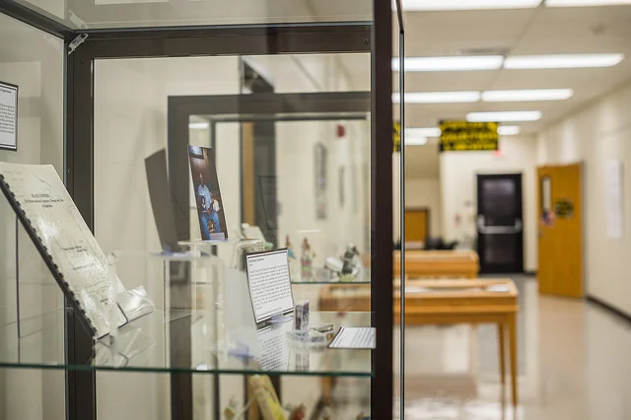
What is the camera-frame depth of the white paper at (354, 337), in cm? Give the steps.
Opposite edges: (328, 344), (375, 344)
Real size parallel to the image plane ~ 8.3 cm
Size in the image = 375 - 328 = 47 px
Focal length ~ 690 px
Distance from the camera = focal length * real size / size in the image = 690 * 8.3 / 47 = 121.9 cm
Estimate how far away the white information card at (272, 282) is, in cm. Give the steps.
Opposite edges: (261, 252), (269, 321)
Real size parallel to the image plane ~ 15.1 cm
Size in the image = sqrt((269 - 261)**2 + (321 - 252)**2) = 69 px
Distance from the camera = focal length * real size / size in the image = 690 * 15.1 / 69 = 151.0 cm
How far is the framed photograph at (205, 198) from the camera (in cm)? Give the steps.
Opposite edges: (200, 146), (215, 239)
Real size parallel to the image plane ~ 22.4 cm
Size in the image = sqrt((215 - 200)**2 + (239 - 146)**2) = 94 px
Distance from the camera = focal length * real size / size in the image = 690 * 22.4 / 94 = 164.4 cm
